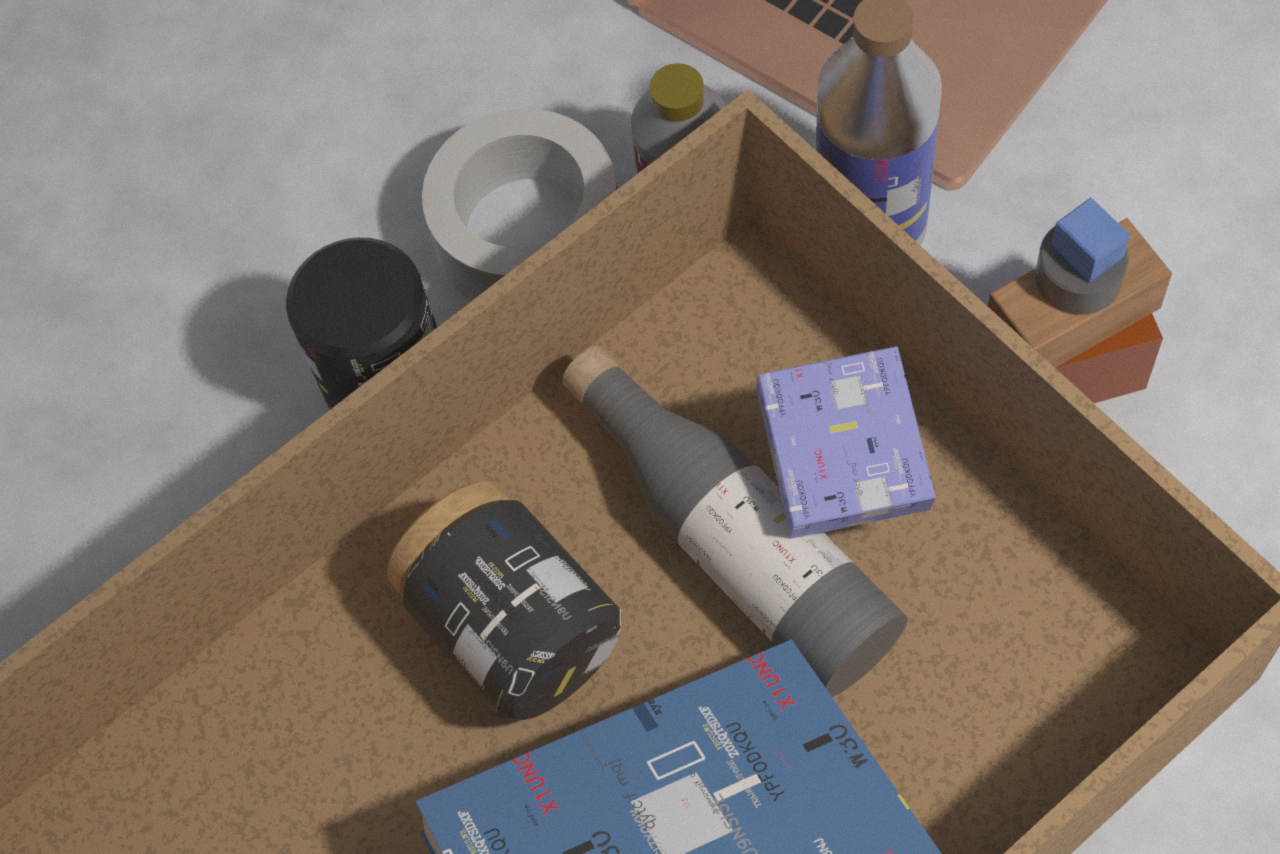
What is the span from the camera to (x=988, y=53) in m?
1.276

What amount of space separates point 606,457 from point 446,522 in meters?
0.131

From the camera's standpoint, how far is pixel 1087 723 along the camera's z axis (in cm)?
110.1

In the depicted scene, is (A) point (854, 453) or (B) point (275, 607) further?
(B) point (275, 607)

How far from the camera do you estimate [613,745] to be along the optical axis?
40.95 inches

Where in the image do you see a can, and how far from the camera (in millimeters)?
(356, 312), 1115 millimeters

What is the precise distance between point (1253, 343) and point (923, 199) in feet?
0.675

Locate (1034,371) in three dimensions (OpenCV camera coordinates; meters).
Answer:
(0.200, -0.028, 1.063)

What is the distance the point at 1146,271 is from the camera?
110.2 cm

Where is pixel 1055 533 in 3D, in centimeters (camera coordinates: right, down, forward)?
(22.7, 5.8, 114.8)

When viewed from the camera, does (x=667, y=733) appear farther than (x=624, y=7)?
No

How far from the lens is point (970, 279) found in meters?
1.223

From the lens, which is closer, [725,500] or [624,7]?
[725,500]

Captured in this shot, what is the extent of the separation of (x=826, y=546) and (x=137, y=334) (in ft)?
1.437

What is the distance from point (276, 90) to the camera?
1.314 meters

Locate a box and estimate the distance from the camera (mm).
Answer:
(844, 442), 1079 mm

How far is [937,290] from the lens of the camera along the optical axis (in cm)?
109.5

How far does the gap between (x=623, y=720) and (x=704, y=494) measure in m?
0.133

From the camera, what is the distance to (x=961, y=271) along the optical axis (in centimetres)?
122.6
